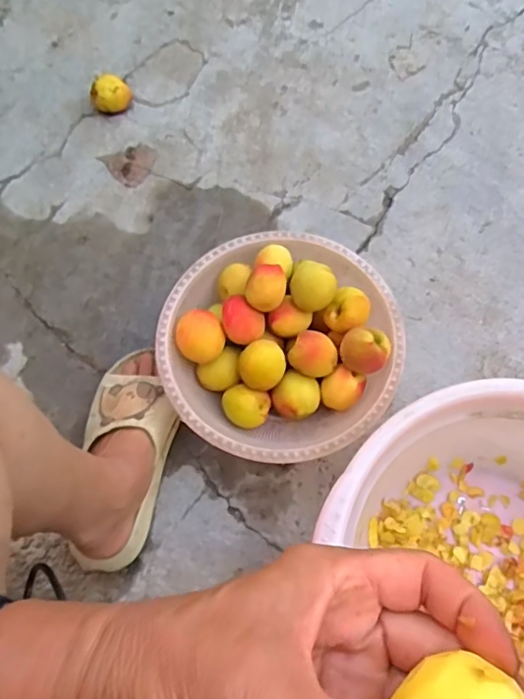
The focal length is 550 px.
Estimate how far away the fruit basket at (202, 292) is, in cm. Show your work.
Endpoints: (154, 346), (406, 346)
Real size ≈ 29.7 cm
Size in pixels = 406 - 154 = 252 px
Distance = focal length × real size / size in pixels = 550 × 29.7 / 252 = 64.8 cm
